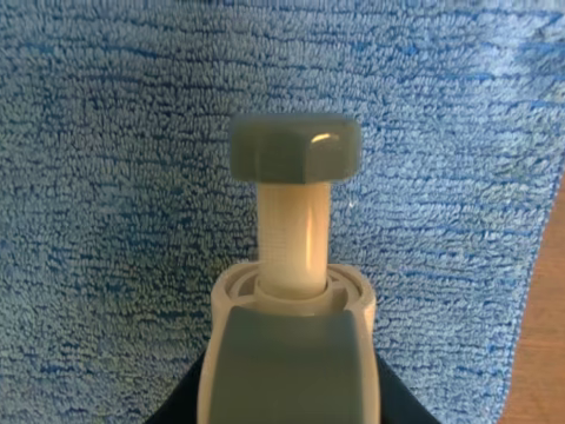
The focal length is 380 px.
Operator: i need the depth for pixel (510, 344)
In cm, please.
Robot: 12.5 centimetres
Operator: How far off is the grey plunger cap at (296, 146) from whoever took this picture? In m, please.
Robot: 0.070 metres
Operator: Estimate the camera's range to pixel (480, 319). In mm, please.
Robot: 123 millimetres
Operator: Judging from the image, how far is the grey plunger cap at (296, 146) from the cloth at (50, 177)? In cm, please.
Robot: 7.8 centimetres
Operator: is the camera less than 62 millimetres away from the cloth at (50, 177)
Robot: no
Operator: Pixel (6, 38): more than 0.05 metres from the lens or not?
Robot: yes
